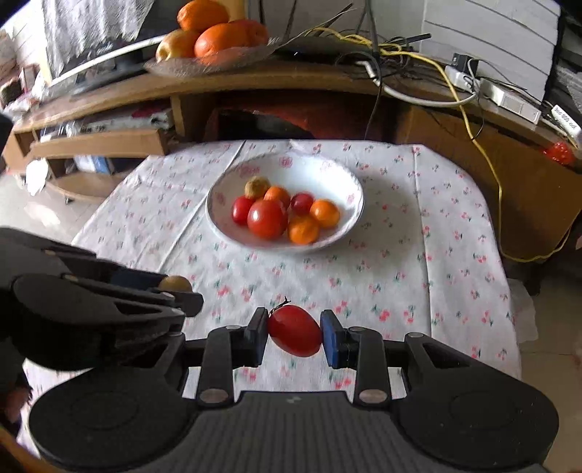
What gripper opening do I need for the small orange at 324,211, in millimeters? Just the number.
34
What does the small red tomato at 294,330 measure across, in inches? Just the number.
1.2
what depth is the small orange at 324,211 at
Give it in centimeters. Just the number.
28.4
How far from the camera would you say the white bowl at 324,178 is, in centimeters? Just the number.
35.0
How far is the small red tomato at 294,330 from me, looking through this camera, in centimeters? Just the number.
13.1
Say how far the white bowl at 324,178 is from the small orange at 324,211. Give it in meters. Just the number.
0.087
